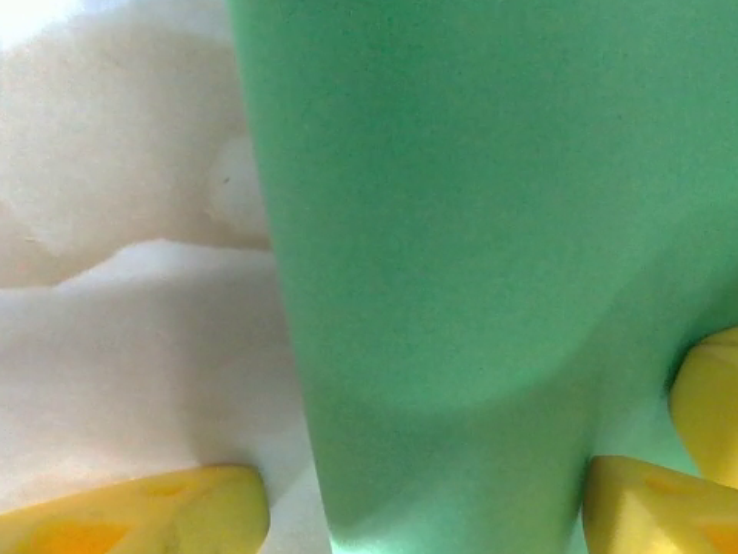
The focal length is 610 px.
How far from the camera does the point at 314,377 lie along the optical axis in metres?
0.080

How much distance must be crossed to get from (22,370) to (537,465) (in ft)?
0.226

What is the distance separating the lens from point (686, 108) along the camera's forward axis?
0.237ft

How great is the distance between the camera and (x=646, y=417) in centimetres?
9.9

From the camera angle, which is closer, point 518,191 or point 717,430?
point 518,191

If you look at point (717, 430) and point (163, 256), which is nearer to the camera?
point (163, 256)

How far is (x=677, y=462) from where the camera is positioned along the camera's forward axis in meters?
0.108

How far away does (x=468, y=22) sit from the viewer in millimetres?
58

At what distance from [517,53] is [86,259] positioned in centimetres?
5.1

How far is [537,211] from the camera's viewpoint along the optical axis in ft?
0.233

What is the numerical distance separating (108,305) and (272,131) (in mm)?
28

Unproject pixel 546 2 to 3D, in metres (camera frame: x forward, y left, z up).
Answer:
(0.059, -0.018, 0.028)

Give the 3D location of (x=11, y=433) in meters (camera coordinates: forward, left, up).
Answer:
(0.076, 0.043, -0.019)

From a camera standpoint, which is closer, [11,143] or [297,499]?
[11,143]

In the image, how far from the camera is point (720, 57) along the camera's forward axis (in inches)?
2.77

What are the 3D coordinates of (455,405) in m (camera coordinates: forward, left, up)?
(0.079, -0.011, -0.017)

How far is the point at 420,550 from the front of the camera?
0.091 metres

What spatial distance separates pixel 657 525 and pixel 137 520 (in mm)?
60

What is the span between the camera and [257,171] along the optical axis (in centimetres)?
6.7
